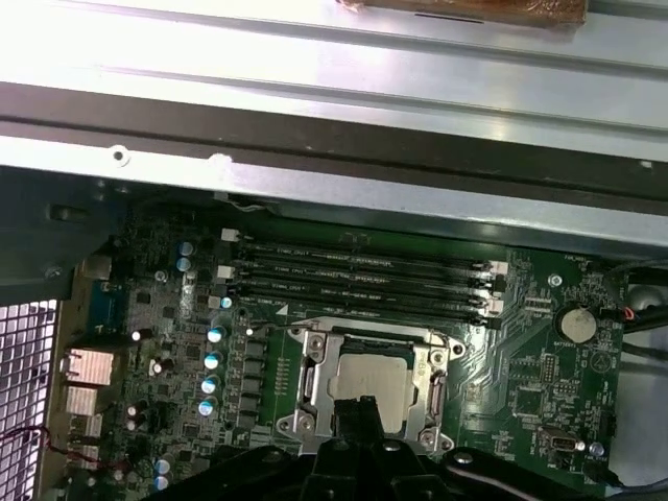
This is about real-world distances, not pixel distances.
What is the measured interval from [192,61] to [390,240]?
0.17 meters

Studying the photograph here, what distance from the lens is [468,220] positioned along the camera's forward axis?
0.299ft

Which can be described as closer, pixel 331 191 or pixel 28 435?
pixel 331 191

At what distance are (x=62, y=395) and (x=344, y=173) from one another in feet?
0.67

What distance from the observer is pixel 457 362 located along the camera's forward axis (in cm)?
23.9

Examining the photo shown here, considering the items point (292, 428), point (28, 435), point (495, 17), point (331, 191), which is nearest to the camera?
point (331, 191)

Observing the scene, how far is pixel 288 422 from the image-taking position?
0.24 meters

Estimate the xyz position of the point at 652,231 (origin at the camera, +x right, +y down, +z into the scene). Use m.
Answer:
(0.071, -0.005, 0.091)

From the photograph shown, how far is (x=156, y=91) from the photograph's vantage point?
268 millimetres

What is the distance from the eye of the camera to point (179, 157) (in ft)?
0.30

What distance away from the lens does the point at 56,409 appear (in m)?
0.21

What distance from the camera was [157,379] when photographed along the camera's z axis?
239 millimetres

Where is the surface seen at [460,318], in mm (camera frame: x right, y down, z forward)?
(74, 37, 236)

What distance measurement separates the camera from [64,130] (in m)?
0.09

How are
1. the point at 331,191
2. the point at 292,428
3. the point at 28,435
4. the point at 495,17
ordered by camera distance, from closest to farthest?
the point at 331,191 → the point at 28,435 → the point at 292,428 → the point at 495,17

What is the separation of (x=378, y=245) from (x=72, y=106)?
172 mm

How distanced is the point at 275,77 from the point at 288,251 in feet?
0.38

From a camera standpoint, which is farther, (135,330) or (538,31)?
(538,31)

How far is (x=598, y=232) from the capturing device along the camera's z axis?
0.297ft

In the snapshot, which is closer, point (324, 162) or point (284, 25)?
point (324, 162)

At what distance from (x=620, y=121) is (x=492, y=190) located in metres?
0.24

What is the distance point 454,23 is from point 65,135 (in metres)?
0.25

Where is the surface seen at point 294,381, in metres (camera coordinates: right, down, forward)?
(-0.021, 0.073, 0.238)
